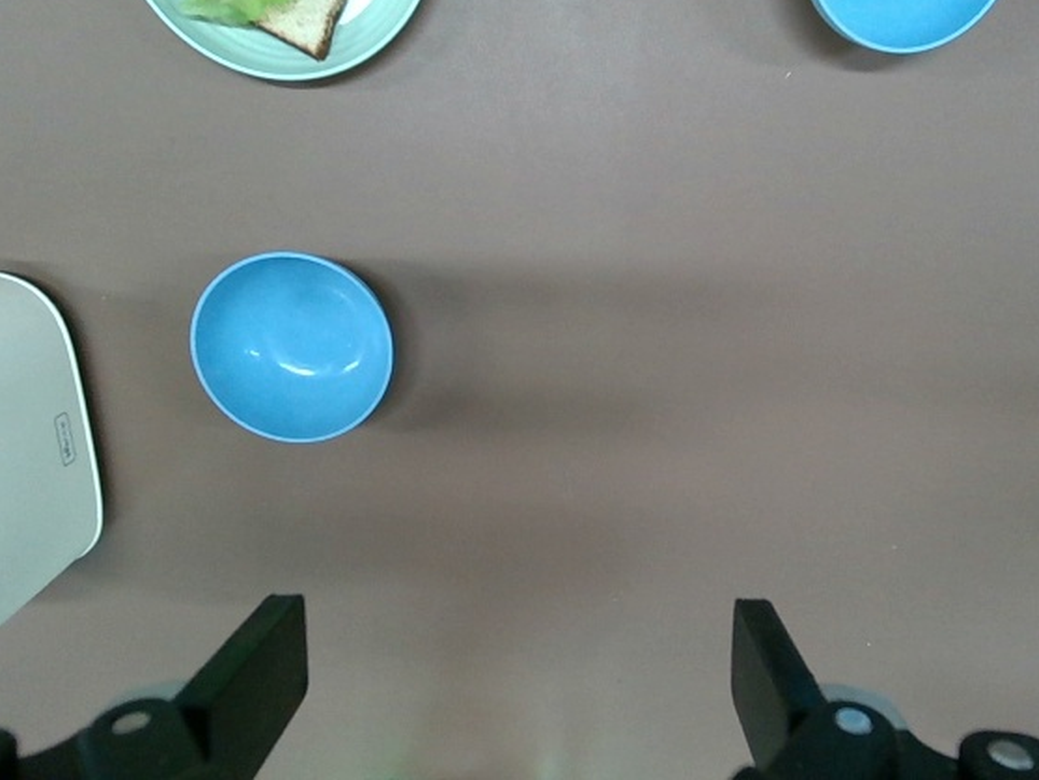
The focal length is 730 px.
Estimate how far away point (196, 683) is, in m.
0.12
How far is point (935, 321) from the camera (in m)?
0.56
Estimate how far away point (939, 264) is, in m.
0.55
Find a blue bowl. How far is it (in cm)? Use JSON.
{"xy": [291, 340], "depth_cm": 54.1}
